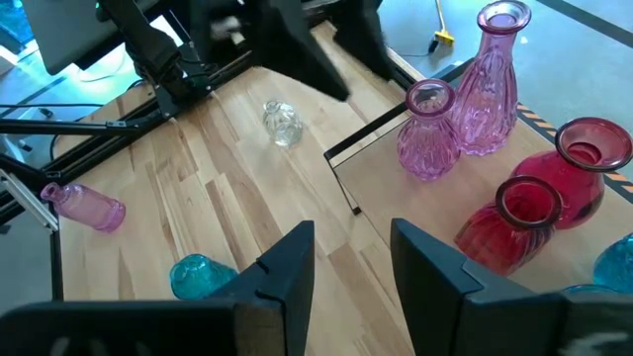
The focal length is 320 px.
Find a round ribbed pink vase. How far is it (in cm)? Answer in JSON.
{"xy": [427, 143], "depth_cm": 29.5}
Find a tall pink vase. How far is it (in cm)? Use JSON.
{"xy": [485, 118], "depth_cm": 29.8}
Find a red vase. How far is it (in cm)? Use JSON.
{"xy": [594, 144], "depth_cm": 21.8}
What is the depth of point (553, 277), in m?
0.270
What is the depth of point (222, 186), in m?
0.595
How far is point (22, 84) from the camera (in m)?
2.825
